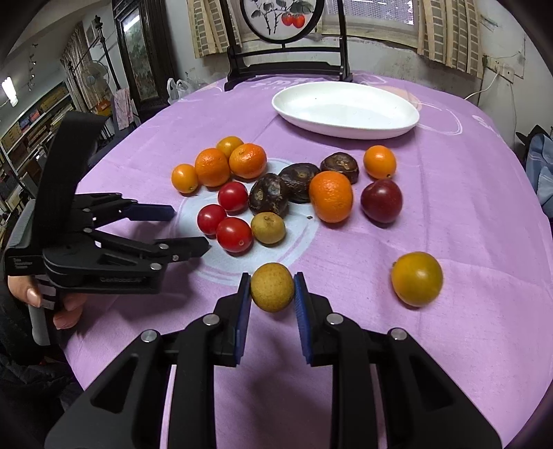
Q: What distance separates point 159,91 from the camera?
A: 1.222 m
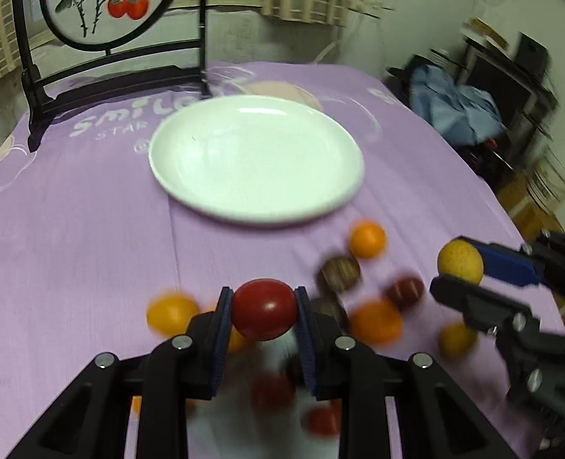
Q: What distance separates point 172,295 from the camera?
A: 0.170 m
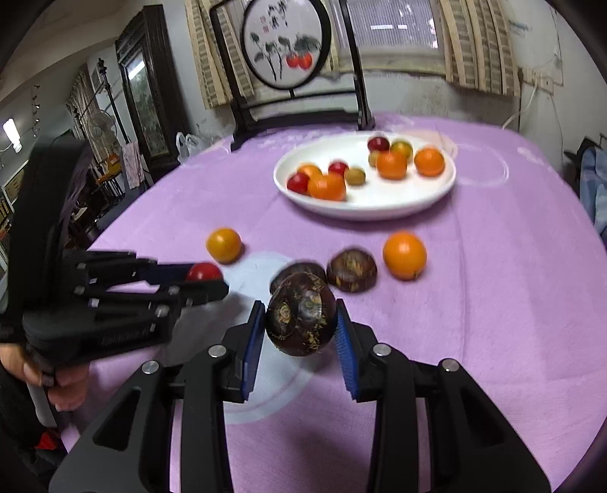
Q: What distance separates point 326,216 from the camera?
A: 0.273 m
